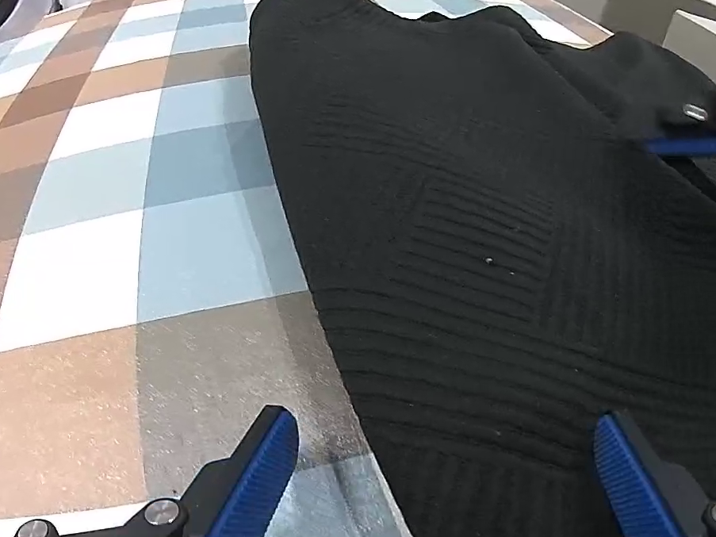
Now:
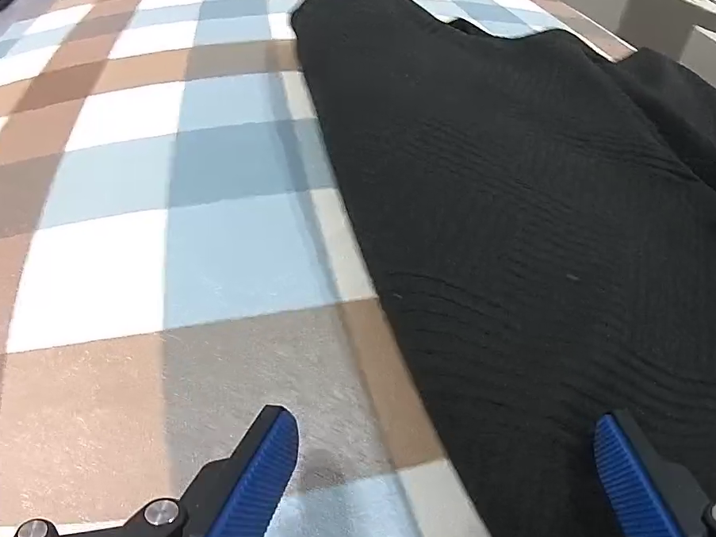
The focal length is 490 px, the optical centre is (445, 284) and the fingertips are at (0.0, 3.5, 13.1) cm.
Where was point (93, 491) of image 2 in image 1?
[70, 482]
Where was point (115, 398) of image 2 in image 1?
[91, 391]
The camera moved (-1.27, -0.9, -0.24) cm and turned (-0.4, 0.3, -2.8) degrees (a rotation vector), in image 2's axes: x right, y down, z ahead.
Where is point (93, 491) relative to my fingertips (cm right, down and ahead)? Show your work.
Same point in image 1: (70, 482)
Lens distortion: too large to triangulate
Depth by eye: about 11.4 cm
Right of the camera: about -11.1 cm
Down from the camera: about 6.5 cm
Offset = (right, down, depth) - fingertips = (-11.1, 6.5, 11.4) - (0.0, 3.5, 13.1) = (-11.1, 3.0, -1.7) cm
Between the fingers? no
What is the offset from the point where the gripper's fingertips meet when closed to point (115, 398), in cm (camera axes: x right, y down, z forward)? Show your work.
Same point in image 1: (91, 391)
Lens distortion: too large to triangulate
Depth by eye: about 13.7 cm
Right of the camera: about -11.4 cm
Down from the camera: about 3.9 cm
Offset = (right, down, depth) - fingertips = (-11.4, 3.9, 13.7) - (0.0, 3.5, 13.1) = (-11.4, 0.4, 0.6) cm
Between the fingers? no
